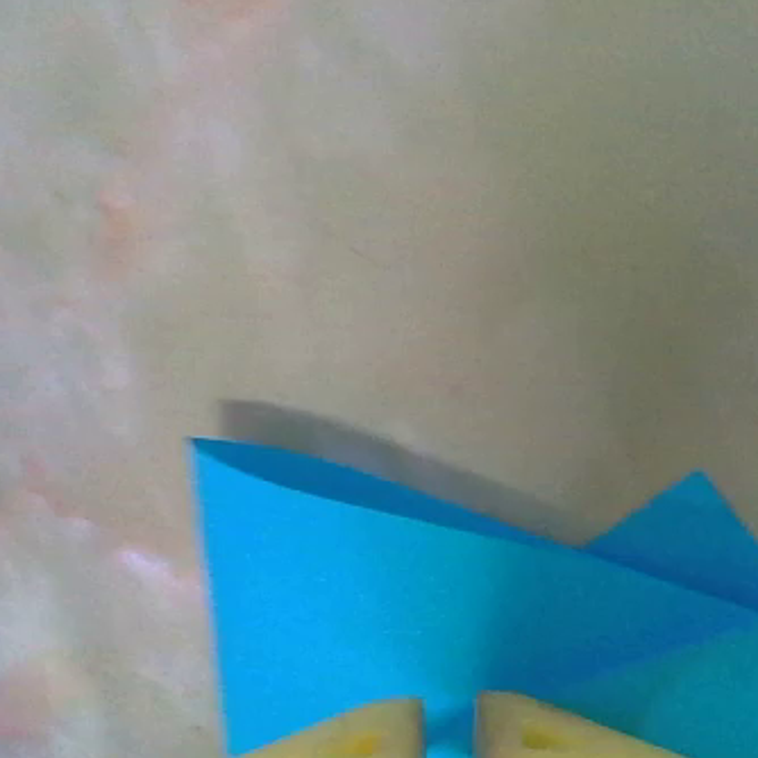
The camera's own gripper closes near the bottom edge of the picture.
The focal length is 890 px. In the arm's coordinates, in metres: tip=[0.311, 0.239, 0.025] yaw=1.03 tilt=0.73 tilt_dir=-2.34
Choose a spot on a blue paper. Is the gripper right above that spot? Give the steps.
Blue paper: at (382, 595)
Spot straight below the gripper: (517, 684)
Offset right in the picture ≈ -0.016 m
Offset up in the picture ≈ 0.009 m
Picture right, in the arm's axes = (cos(yaw), sin(yaw)) = (cos(1.03), sin(1.03)) = (0.515, 0.857)
Picture up, in the arm's axes = (-sin(yaw), cos(yaw)) = (-0.857, 0.515)
Move = offset right × picture right + offset up × picture up = -0.016 × (0.515, 0.857) + 0.009 × (-0.857, 0.515) = (-0.016, -0.009) m
Goal = tip + move = (0.311, 0.239) + (-0.016, -0.009) = (0.295, 0.230) m
Length of the move = √((-0.016)² + (-0.009)²) = 0.018 m
Lined up (within 0.02 m)? 0.018 < 0.02, so yes
